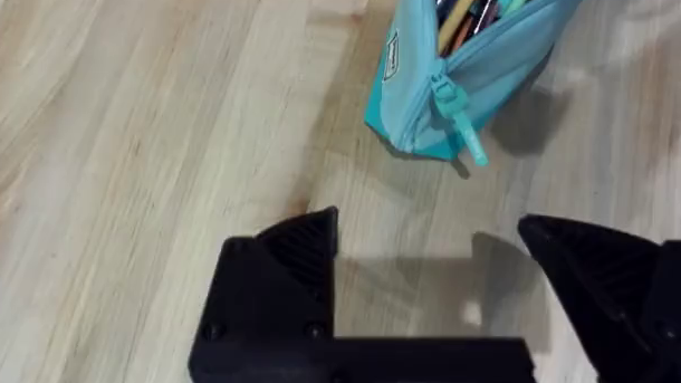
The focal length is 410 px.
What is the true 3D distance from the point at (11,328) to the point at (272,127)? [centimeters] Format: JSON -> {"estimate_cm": 24.3}
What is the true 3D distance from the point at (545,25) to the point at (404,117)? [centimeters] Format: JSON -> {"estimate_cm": 10.2}
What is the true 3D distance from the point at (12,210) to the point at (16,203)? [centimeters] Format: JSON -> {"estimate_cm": 0.6}
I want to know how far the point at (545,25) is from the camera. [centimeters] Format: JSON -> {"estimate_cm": 25.4}
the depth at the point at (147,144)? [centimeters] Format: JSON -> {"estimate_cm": 32.6}
